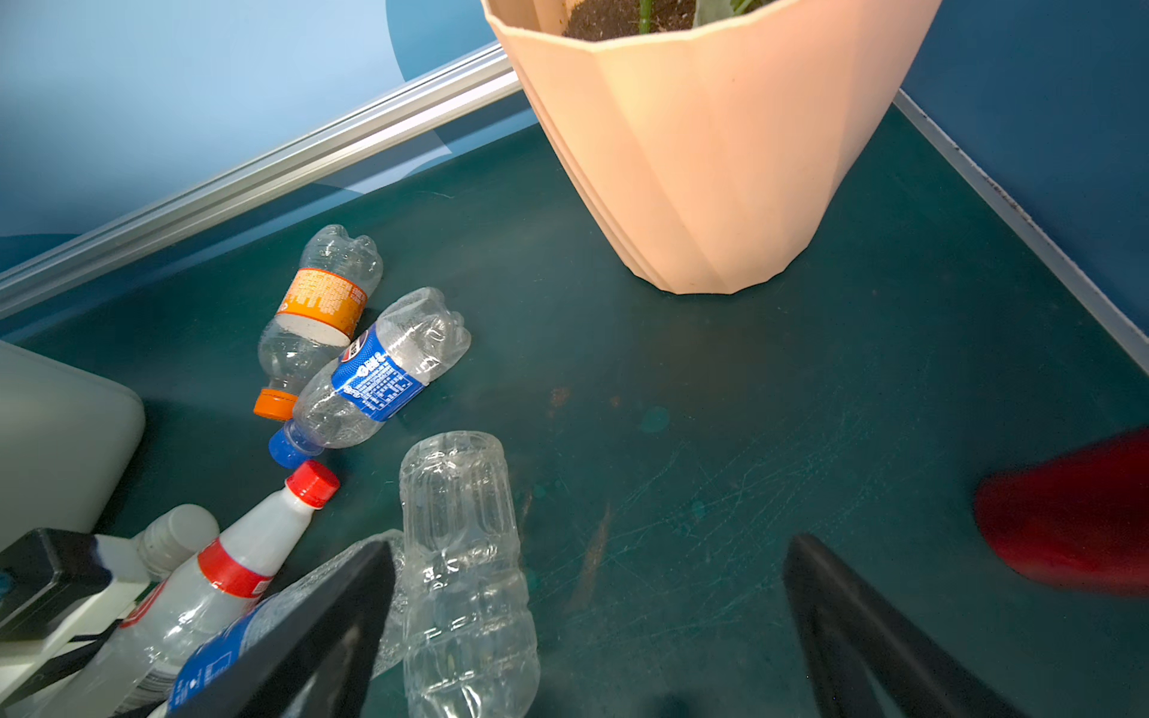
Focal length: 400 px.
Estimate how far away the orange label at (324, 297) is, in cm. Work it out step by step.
Physical span ≈ 3.8 cm
Edge pixels: (316, 320), (333, 274)
Span in pixels = √((333 - 316)² + (320 - 274)²) = 49 px
Distance = focal length · physical span / span in pixels = 400 · 3.8 / 49 = 31.0 cm
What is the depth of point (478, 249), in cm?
37.4
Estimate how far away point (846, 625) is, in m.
0.075
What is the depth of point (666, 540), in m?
0.226
